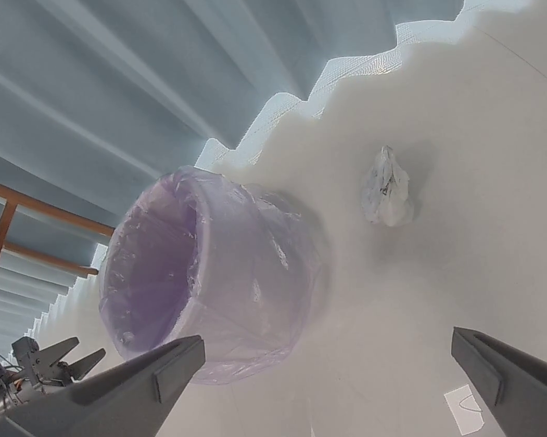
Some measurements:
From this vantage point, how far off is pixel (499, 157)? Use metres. 0.324
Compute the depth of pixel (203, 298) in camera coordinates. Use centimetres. 24.7
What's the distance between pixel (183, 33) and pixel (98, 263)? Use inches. 34.8
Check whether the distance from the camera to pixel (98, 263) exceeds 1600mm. no
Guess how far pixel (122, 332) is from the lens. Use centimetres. 31.9
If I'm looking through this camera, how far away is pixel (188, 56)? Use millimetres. 489
